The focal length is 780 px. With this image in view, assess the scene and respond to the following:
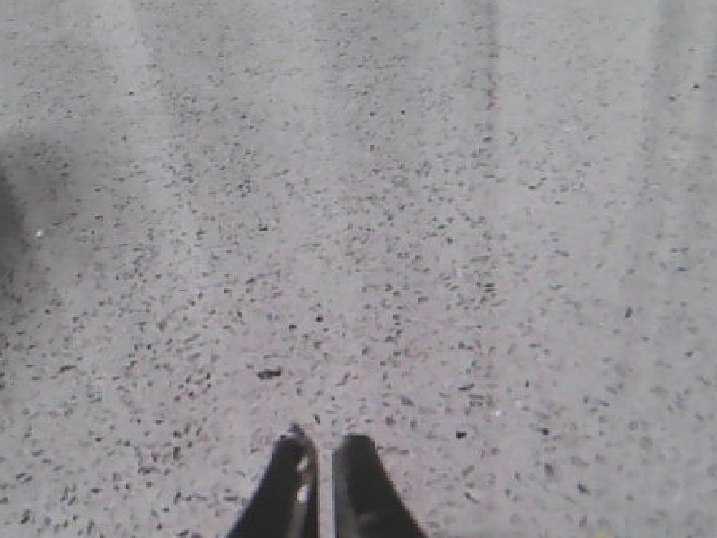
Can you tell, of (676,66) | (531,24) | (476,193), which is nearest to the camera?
(476,193)

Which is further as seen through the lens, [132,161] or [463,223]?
[132,161]

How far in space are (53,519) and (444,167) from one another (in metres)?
0.163

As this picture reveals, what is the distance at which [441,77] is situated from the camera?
12.60 inches

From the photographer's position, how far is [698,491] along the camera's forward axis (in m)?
0.153

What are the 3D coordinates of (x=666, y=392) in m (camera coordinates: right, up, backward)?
(0.067, -0.027, -0.175)

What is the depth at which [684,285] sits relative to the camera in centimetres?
20.3

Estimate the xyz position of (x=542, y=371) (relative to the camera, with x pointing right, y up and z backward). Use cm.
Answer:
(4.3, -2.4, -18.3)

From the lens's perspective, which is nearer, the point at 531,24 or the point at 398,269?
the point at 398,269

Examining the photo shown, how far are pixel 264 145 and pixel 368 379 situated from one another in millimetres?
132

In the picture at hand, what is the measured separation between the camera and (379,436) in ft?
0.562

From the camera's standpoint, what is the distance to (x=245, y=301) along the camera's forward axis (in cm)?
21.5

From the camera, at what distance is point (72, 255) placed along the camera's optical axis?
0.794 ft

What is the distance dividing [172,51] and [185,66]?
0.023 metres

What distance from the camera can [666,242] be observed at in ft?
0.713

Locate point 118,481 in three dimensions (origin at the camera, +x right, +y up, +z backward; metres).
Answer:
(-0.053, -0.046, -0.168)

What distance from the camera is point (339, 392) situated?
7.21 inches

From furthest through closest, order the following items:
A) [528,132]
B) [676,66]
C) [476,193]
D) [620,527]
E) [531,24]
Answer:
[531,24] > [676,66] > [528,132] > [476,193] > [620,527]

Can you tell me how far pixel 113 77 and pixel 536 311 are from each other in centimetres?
24.7

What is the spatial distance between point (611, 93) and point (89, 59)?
0.804ft

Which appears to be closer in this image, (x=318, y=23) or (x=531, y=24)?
(x=531, y=24)

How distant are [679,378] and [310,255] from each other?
10.4 centimetres

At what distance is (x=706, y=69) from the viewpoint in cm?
30.0
